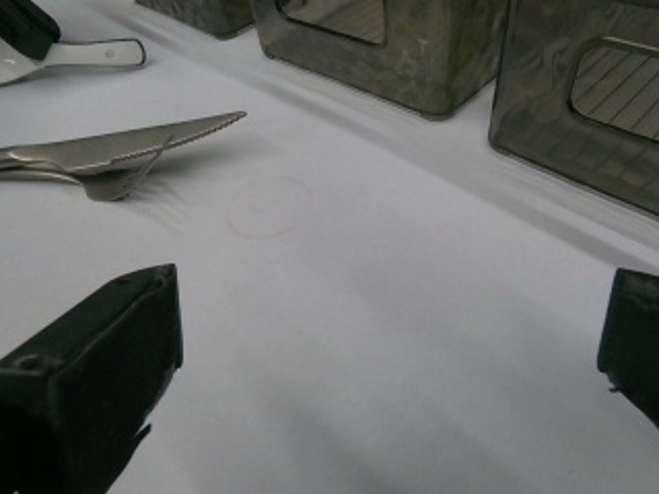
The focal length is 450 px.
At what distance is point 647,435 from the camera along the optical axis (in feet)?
0.40

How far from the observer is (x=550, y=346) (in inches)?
5.67

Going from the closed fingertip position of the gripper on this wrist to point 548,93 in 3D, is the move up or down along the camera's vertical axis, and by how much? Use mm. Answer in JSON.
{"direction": "up", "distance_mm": 67}

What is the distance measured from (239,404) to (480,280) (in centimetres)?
9.6

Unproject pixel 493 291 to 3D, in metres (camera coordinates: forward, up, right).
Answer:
(0.161, -0.016, 0.060)

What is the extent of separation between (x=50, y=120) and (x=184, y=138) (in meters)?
0.13

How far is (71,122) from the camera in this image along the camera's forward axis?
28.4 cm

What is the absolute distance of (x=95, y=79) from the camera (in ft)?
1.04

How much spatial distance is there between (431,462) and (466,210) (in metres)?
0.10

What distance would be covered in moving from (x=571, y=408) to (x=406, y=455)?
5.1 cm

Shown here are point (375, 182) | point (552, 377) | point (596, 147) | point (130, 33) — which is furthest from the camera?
point (130, 33)

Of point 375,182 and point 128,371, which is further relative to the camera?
point 375,182

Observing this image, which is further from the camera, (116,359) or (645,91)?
(645,91)

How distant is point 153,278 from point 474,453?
103mm

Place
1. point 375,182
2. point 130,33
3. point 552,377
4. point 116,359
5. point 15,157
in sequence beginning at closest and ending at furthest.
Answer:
1. point 116,359
2. point 552,377
3. point 375,182
4. point 15,157
5. point 130,33

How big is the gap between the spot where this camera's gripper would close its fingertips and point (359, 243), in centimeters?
7.3

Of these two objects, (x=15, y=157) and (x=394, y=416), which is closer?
(x=394, y=416)

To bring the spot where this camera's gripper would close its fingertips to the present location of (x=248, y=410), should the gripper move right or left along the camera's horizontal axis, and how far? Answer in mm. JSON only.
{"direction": "left", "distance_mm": 39}

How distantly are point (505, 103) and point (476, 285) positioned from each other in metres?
0.08

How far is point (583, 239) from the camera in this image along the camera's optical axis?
0.17 meters

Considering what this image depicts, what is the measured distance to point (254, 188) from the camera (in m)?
0.22

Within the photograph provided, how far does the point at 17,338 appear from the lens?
0.586 feet

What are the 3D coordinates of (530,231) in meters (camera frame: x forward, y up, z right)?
(0.176, 0.006, 0.080)

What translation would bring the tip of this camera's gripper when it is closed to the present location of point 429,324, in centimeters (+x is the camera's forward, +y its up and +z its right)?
(4.4, -2.1, 2.3)

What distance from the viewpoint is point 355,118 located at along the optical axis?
9.57 inches

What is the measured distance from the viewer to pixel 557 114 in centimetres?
17.5

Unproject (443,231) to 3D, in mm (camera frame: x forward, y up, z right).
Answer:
(183, 6, 47)
